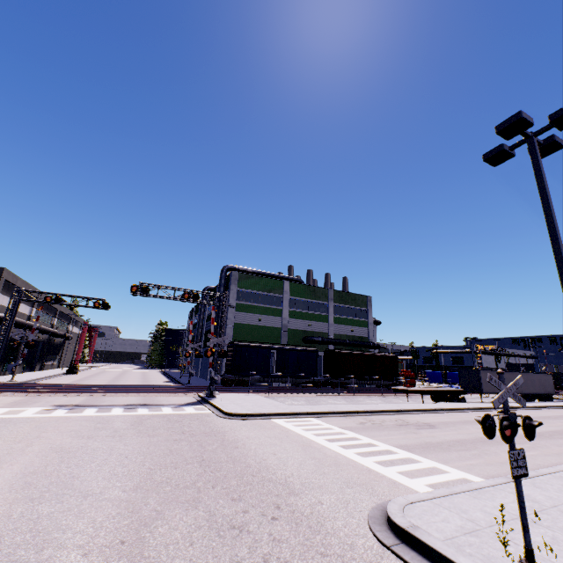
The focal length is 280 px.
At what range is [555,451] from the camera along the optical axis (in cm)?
1260

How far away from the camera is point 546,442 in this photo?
46.6ft

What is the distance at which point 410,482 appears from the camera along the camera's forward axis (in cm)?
830

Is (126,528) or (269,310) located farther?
(269,310)

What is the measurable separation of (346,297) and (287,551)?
43127 mm

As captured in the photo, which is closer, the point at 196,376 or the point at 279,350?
the point at 279,350

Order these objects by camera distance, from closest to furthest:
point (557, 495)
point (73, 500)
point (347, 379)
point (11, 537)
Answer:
1. point (11, 537)
2. point (73, 500)
3. point (557, 495)
4. point (347, 379)

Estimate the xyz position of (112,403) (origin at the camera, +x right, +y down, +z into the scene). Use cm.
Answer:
(-1172, 843, 1948)

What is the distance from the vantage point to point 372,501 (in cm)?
698

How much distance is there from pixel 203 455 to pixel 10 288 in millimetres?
34974

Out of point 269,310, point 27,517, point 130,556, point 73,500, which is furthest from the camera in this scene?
point 269,310

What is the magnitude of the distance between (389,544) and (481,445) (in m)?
11.0

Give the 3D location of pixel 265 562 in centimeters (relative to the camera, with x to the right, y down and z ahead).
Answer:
(-27, 465, 466)

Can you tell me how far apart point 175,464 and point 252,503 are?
135 inches

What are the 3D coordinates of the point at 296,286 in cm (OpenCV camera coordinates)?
(236, 74, 4309)

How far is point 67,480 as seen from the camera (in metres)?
7.29

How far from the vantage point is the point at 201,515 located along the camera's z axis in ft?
19.7

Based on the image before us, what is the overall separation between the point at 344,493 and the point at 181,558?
435cm

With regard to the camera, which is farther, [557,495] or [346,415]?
[346,415]

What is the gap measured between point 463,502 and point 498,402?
3.63 meters

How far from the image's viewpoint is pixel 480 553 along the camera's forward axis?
15.5ft

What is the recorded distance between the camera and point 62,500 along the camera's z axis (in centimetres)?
628

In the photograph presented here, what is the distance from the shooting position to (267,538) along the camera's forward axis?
5297 millimetres
